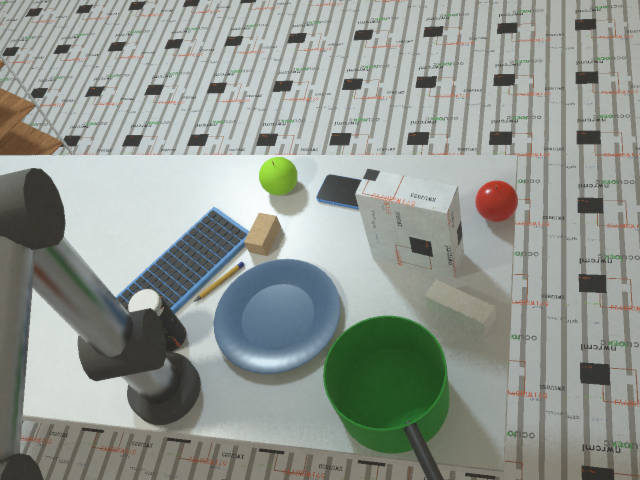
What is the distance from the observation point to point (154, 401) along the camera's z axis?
50.93 inches

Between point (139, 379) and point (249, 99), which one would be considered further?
point (249, 99)

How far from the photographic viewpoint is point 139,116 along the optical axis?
285.4cm

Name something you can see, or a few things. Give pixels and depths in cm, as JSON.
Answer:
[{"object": "pen", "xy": [220, 281], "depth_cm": 146.1}, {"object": "pot", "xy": [390, 386], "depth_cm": 126.0}]

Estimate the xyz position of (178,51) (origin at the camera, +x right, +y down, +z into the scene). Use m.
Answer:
(-0.596, -0.795, 3.041)

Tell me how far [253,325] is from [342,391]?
0.751 ft

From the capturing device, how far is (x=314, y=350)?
1.321 metres

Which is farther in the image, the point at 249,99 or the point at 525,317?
the point at 249,99

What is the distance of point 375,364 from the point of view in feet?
4.233

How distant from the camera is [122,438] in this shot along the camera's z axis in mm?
2063

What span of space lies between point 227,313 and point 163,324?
136 millimetres

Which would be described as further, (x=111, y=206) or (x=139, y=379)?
(x=111, y=206)

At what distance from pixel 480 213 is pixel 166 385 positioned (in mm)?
668

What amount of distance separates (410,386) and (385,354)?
0.077m

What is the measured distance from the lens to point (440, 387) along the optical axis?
4.068 ft

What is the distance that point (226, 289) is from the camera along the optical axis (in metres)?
1.439

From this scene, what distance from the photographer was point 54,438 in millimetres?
2109

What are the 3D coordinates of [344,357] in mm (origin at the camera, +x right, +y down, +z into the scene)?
(43, 204, 1255)
